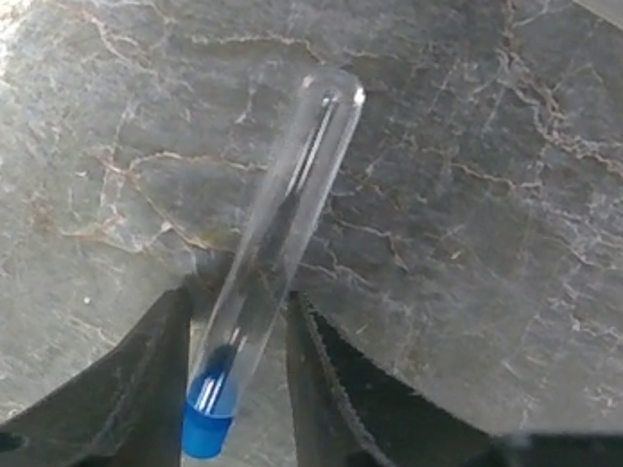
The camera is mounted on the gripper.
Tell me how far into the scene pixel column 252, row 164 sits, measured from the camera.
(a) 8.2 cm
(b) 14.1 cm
b
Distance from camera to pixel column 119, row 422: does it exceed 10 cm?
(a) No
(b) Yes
a
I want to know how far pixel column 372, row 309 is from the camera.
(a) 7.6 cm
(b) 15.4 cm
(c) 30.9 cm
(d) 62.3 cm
b
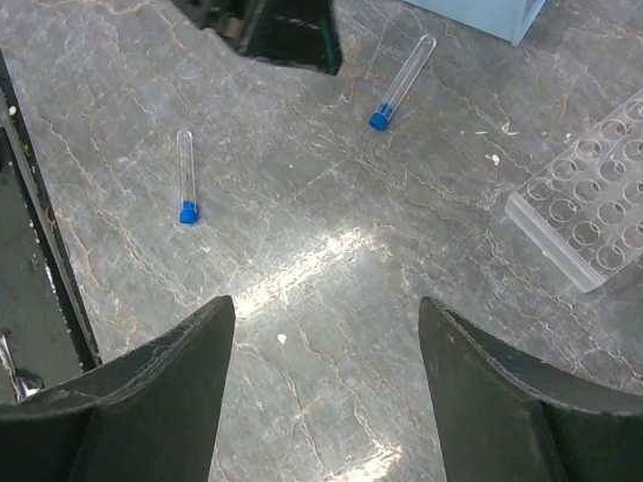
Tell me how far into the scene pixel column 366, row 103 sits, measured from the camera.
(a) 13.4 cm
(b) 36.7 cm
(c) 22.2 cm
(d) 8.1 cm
b
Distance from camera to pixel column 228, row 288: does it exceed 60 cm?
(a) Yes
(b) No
b
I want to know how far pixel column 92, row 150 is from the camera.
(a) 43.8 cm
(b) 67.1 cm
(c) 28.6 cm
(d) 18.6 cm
a
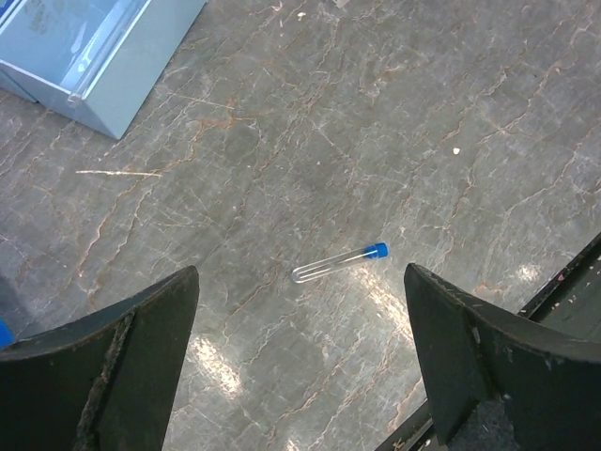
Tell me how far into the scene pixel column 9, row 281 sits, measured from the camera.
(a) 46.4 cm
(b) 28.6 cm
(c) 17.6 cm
b
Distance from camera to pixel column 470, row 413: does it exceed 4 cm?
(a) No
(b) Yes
b
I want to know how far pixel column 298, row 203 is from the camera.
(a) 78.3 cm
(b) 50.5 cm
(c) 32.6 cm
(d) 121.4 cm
c
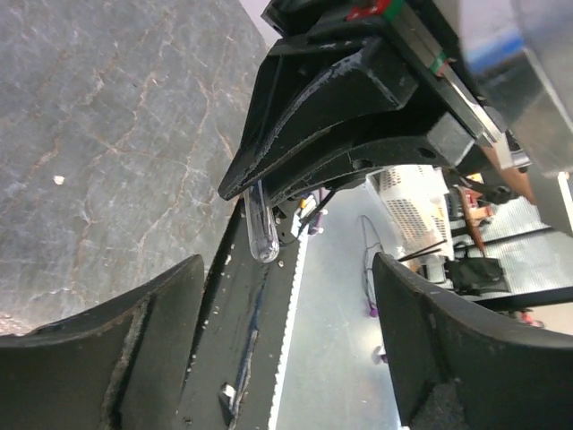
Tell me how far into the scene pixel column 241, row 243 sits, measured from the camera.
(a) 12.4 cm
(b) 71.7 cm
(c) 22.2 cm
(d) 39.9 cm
d
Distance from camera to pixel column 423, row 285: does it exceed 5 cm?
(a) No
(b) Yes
b
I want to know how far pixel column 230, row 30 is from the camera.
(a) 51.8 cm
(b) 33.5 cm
a
